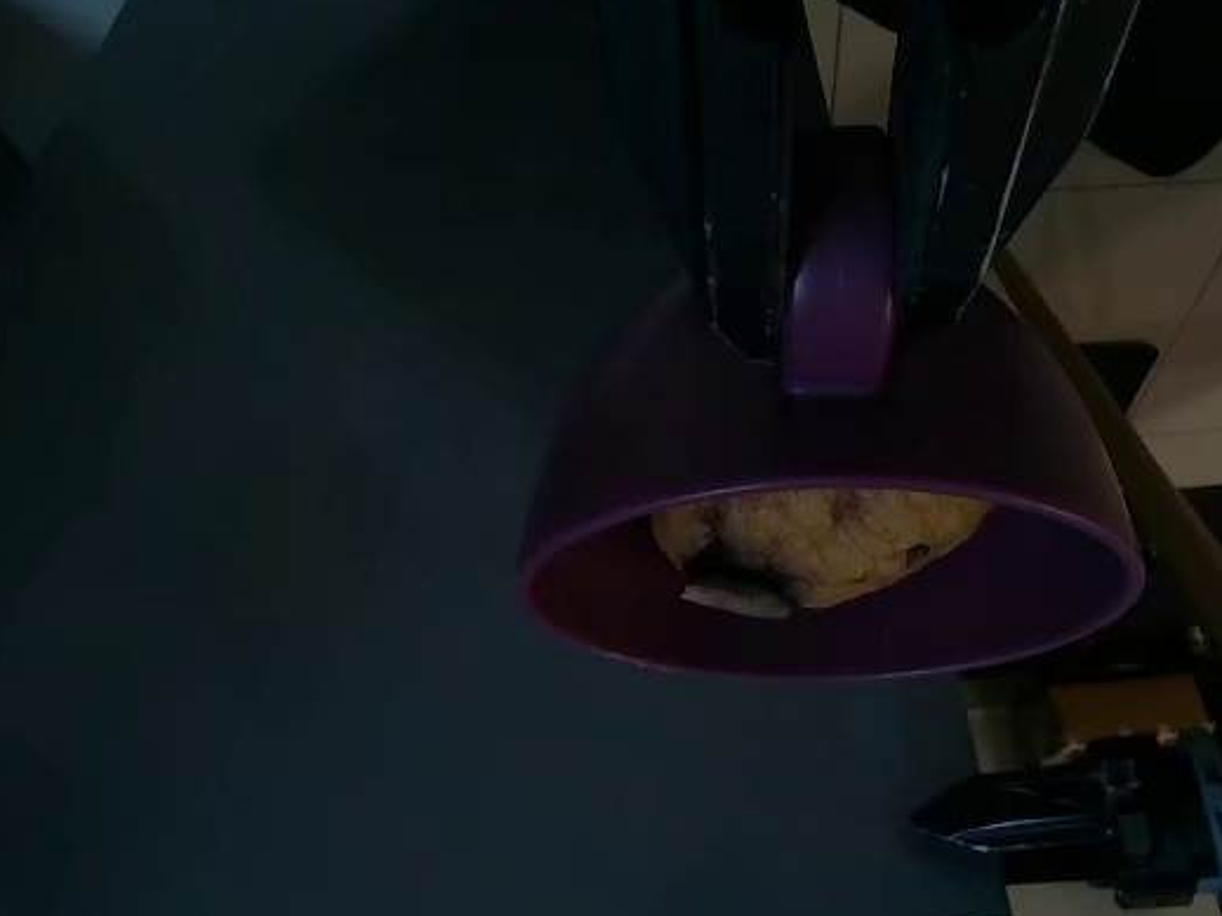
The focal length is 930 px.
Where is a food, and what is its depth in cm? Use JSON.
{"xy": [759, 554], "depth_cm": 15.7}
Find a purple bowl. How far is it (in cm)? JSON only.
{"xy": [973, 415], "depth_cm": 9.6}
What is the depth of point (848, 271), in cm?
8.5
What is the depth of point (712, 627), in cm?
17.6
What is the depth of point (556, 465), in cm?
12.0
